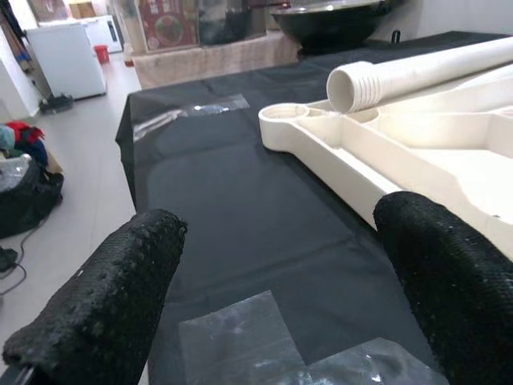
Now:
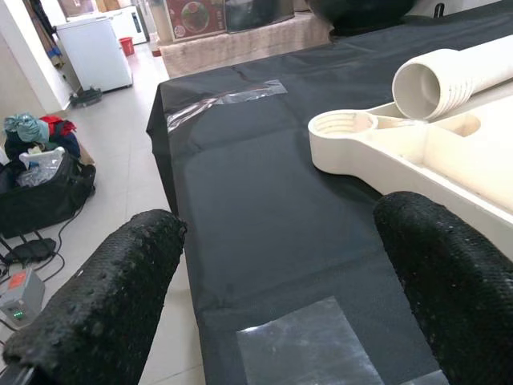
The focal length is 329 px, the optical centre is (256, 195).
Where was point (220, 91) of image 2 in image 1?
[186, 104]
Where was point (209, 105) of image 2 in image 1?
[175, 117]
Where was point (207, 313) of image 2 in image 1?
hidden
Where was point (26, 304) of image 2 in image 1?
out of view
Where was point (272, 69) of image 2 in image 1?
[239, 84]
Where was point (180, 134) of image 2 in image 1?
[145, 143]
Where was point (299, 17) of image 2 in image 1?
[270, 35]
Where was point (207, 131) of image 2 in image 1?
[170, 142]
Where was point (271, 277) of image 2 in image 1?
[216, 275]
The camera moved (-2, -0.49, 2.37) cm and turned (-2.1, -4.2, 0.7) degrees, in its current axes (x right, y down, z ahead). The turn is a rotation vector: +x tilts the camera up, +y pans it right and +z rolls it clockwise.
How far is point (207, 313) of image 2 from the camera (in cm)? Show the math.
Same point in image 1: hidden, so can't triangulate
Depth ≈ 19.8 cm
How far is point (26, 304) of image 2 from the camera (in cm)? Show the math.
Same point in image 1: out of view, so can't triangulate
Depth ≈ 113.2 cm
